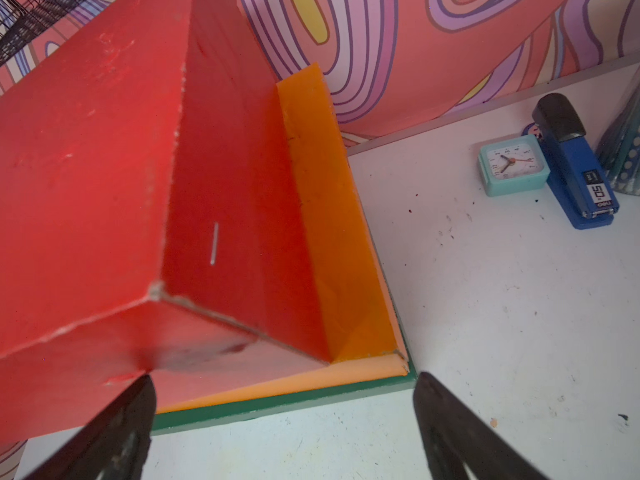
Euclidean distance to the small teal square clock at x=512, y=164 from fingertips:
42.0 cm
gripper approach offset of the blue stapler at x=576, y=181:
24.5 cm
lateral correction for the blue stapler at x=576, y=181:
right 32.4 cm
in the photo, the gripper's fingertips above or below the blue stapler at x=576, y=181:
below
